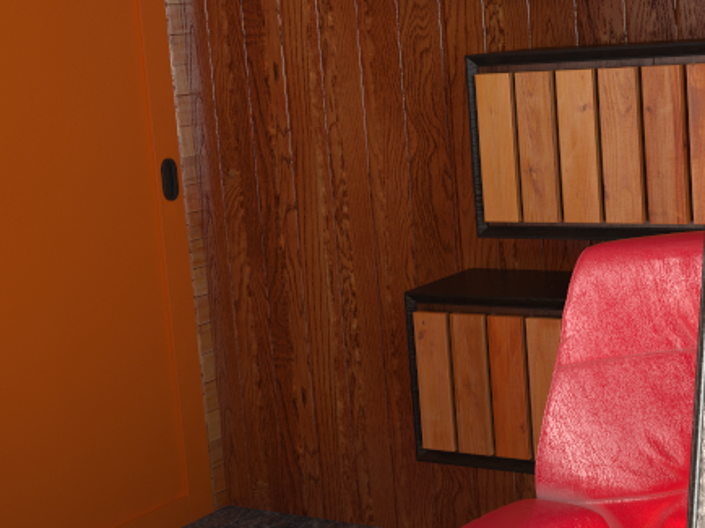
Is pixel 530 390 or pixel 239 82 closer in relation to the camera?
pixel 530 390

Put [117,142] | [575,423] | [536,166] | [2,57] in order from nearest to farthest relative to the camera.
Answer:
[575,423] → [536,166] → [2,57] → [117,142]

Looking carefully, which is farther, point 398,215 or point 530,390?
point 398,215

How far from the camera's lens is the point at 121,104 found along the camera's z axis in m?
3.67

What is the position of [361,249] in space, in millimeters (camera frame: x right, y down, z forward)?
(24, -37, 3623)

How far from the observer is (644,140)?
282cm

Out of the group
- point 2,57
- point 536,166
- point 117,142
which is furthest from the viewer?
point 117,142

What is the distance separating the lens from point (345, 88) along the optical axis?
3.56 meters

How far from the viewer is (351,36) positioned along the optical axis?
3526mm

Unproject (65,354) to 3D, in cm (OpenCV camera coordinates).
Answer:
(-69, 22, 355)

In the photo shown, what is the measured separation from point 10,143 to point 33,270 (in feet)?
0.99

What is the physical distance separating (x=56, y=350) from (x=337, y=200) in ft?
2.53

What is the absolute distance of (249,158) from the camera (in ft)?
12.4

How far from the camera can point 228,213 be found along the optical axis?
385cm

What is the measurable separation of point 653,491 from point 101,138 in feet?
6.82

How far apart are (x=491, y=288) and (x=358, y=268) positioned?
56cm

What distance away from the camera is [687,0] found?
3011 mm

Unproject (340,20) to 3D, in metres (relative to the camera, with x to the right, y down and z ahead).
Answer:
(-0.03, -0.60, 3.54)

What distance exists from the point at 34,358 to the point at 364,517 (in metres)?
0.94

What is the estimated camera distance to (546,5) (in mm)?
3206

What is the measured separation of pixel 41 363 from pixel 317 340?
70cm

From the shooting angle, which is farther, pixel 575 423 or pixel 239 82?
pixel 239 82

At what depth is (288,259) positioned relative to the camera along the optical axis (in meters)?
3.76
